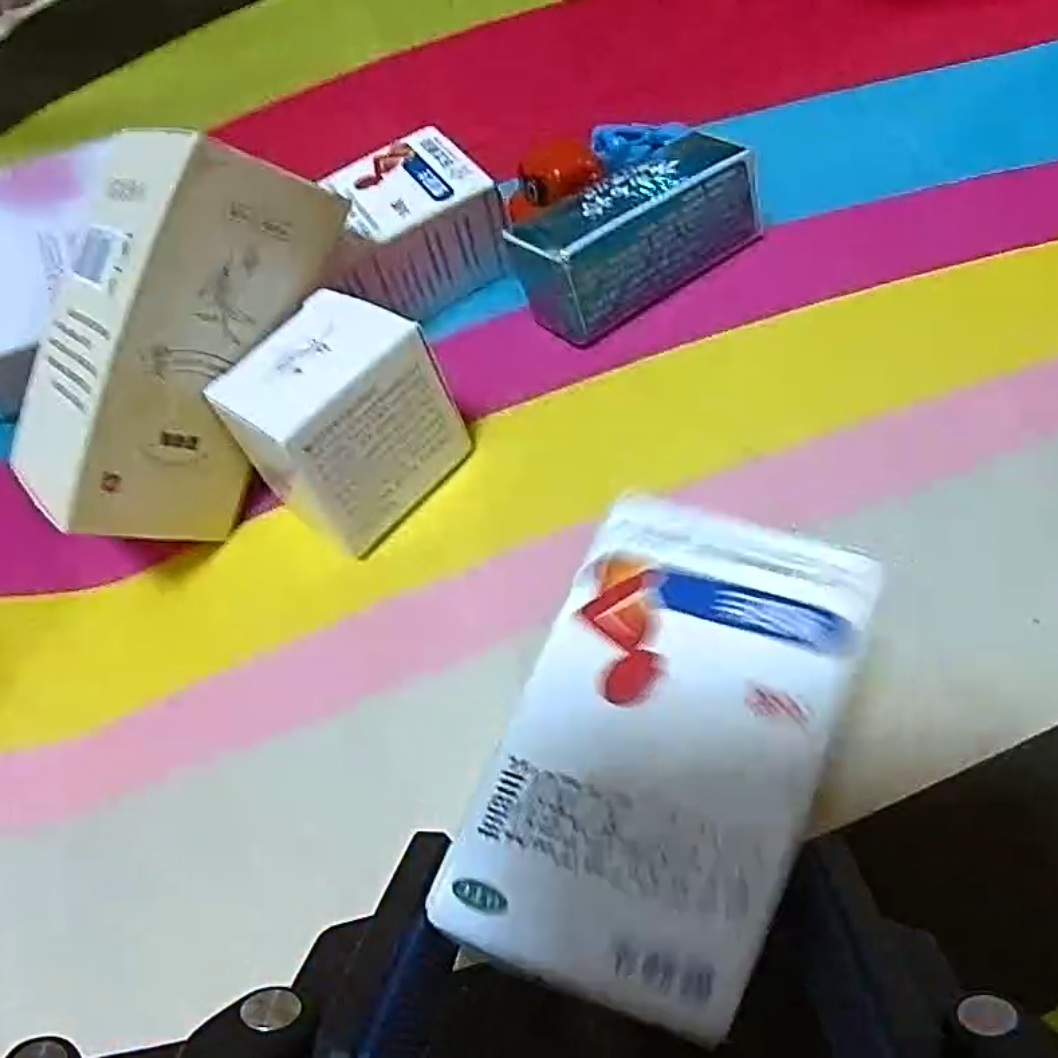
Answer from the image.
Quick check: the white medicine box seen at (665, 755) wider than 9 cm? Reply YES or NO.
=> NO
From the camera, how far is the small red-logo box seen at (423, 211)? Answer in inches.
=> 8 in
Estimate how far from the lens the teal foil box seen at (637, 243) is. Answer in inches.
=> 8 in
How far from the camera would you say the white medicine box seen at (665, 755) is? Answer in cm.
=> 10 cm
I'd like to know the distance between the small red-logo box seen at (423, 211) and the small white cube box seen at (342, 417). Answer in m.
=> 0.08 m
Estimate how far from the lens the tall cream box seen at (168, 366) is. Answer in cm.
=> 16 cm
